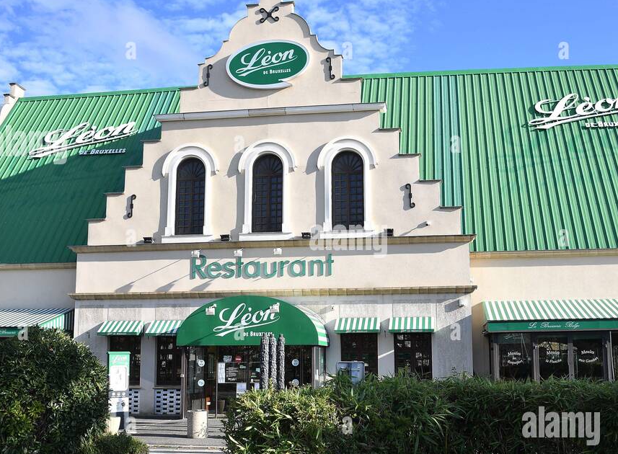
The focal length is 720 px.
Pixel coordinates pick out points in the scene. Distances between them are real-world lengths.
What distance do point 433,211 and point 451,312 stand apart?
3628mm

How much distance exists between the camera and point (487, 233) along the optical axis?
26309 mm

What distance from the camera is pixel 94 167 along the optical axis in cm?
3161

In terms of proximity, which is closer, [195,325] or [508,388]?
[508,388]

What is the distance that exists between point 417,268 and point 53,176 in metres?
16.9

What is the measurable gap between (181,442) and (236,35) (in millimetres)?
15460

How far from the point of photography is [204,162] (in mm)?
27291

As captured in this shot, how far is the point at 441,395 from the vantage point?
955 centimetres

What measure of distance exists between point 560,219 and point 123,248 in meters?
16.3

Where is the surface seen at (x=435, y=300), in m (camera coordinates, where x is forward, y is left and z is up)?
(24.59, -4.41, -2.54)

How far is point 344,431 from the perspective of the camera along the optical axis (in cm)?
864

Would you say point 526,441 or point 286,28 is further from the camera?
point 286,28

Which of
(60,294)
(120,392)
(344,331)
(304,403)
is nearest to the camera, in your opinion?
(304,403)

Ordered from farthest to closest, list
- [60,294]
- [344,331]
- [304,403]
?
[60,294]
[344,331]
[304,403]

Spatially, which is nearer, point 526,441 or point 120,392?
point 526,441

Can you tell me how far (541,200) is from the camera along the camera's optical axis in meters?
27.0

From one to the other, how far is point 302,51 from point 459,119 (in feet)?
24.8

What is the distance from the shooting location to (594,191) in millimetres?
26926

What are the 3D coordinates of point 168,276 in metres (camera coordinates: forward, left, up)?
(26.48, 5.13, -1.82)

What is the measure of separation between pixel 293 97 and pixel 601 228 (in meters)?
12.4

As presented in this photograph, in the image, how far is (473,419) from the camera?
937 cm

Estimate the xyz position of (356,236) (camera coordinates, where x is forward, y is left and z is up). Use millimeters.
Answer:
(25429, -1697, -324)

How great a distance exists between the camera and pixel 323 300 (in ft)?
83.4
